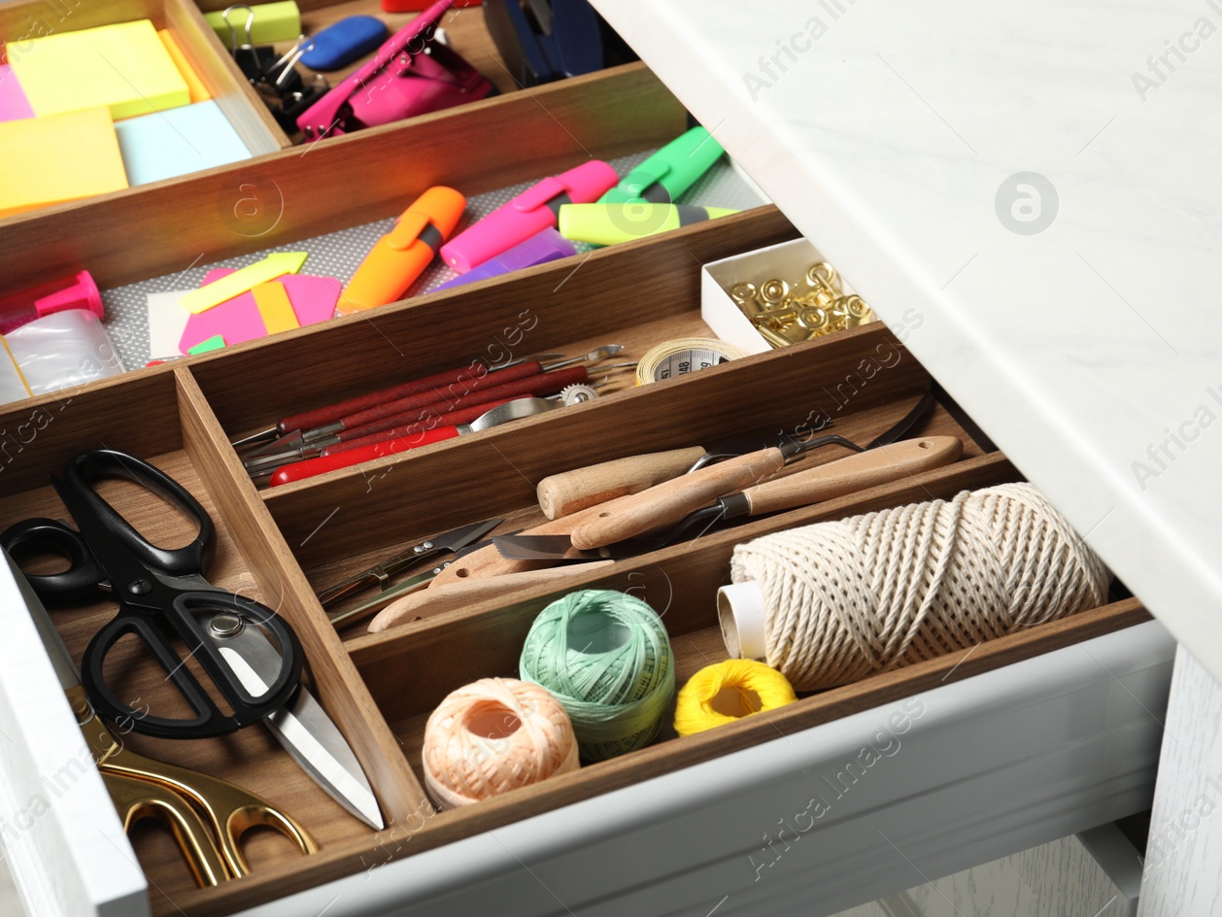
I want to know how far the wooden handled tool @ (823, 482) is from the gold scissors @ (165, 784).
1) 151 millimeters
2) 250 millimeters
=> 2) 250 millimeters
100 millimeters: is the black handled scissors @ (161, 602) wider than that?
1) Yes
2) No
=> 2) No
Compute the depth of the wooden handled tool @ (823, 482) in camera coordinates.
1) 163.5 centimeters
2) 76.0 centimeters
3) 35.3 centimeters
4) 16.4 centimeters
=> 2) 76.0 centimeters
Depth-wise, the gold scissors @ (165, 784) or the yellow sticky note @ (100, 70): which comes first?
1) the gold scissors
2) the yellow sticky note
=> 1) the gold scissors
